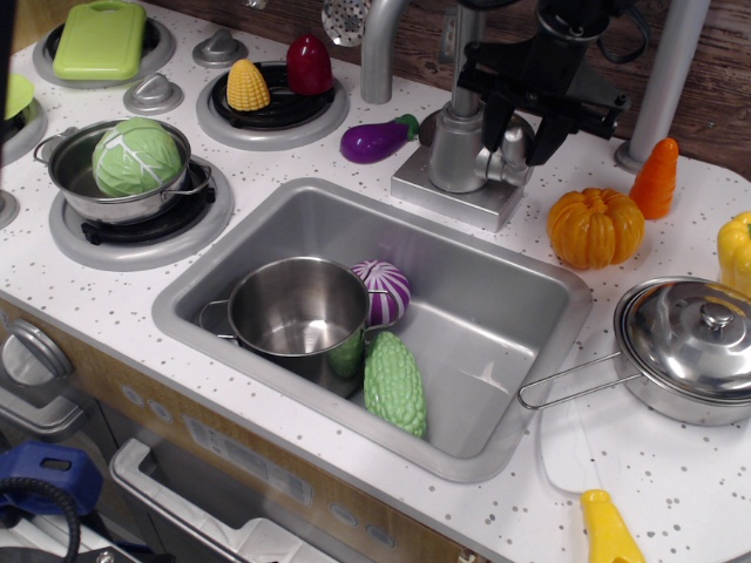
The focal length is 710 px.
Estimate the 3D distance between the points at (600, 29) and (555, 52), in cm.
2.7
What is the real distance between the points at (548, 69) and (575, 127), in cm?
4.2
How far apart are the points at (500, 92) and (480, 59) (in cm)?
2.3
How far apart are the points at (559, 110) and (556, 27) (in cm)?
6.7
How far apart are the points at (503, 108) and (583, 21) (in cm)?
8.0
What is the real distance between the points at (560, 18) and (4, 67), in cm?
31.0
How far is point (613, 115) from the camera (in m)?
0.427
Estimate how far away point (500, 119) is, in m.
0.452
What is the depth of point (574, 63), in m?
0.401
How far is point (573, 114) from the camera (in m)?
0.433
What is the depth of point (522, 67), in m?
0.429
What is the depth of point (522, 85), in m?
0.447
